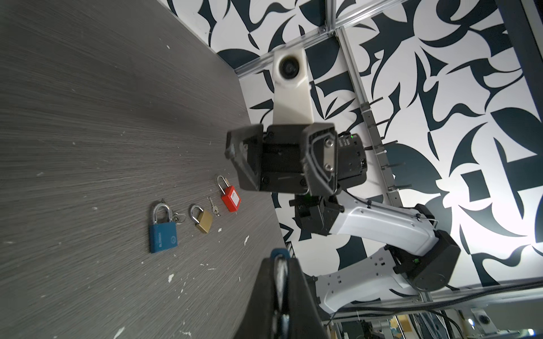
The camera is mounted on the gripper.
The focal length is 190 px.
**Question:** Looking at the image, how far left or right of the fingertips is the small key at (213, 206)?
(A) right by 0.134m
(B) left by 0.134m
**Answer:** (B) left by 0.134m

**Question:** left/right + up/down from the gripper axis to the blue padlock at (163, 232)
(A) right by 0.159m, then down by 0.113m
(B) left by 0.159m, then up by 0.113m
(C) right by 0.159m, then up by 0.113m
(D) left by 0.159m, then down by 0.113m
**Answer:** (D) left by 0.159m, then down by 0.113m

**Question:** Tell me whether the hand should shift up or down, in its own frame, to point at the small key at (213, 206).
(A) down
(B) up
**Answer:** (A) down

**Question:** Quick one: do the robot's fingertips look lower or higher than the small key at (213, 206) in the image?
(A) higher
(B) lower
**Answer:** (B) lower

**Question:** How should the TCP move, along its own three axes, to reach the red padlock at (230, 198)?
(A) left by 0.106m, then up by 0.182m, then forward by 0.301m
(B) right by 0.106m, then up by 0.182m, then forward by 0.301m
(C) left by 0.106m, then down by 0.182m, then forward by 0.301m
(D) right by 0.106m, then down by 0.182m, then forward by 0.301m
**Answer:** (C) left by 0.106m, then down by 0.182m, then forward by 0.301m

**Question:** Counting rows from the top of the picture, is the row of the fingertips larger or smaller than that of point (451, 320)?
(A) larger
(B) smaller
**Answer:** (B) smaller

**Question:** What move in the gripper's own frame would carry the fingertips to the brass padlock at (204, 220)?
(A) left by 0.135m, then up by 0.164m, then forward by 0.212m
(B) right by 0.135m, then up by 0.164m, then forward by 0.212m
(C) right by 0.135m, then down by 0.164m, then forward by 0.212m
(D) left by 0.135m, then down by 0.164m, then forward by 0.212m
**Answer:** (D) left by 0.135m, then down by 0.164m, then forward by 0.212m

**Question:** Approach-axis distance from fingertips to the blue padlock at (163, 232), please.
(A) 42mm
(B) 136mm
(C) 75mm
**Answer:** (B) 136mm

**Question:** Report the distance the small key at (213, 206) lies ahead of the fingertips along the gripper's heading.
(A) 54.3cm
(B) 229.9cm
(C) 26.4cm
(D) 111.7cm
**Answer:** (C) 26.4cm

